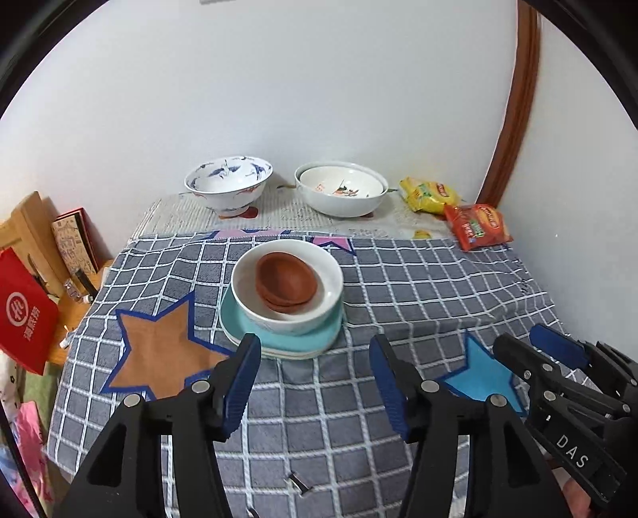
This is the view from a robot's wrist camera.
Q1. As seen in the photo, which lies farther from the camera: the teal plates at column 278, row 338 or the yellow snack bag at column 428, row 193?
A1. The yellow snack bag, it's more distant.

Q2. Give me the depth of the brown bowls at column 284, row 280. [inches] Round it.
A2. Roughly 11in from the viewpoint.

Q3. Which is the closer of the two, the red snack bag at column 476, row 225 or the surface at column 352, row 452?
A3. The surface at column 352, row 452 is nearer the lens.

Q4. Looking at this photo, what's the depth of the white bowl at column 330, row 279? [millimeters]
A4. Its depth is about 285mm.

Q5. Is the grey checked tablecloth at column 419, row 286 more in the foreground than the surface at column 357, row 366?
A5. Nope.

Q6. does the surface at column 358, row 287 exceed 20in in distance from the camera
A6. Nope.

